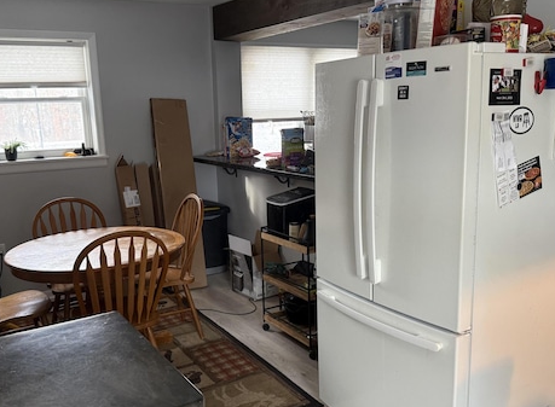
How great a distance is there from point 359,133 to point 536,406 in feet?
4.28

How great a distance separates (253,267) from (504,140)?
8.12ft

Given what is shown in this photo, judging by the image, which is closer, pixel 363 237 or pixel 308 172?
pixel 363 237

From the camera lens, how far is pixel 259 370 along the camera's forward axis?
2.91 m

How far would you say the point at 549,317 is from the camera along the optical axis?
2.12 m

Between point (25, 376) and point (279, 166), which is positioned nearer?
point (25, 376)

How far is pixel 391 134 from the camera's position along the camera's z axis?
1.94 meters

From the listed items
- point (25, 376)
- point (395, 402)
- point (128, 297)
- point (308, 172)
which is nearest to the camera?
point (25, 376)

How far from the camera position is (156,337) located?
319 centimetres

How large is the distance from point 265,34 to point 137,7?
3.54 ft

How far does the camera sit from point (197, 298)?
405cm

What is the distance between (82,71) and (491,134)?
3.30 metres

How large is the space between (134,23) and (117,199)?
1463 mm

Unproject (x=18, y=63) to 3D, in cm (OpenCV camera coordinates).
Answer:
(-197, -107, 378)

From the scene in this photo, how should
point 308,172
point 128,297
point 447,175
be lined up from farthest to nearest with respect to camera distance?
point 308,172 > point 128,297 > point 447,175

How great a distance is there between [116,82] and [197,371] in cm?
245

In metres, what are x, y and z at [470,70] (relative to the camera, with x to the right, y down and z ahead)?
(0.62, -0.43, 1.69)

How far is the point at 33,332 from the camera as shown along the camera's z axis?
4.43ft

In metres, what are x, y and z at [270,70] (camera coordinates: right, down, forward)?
(-0.08, -1.31, 5.07)

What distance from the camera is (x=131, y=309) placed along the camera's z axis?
2.54 meters

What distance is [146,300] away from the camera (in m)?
2.62

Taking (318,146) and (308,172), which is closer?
(318,146)

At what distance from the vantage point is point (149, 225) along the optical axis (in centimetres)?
433
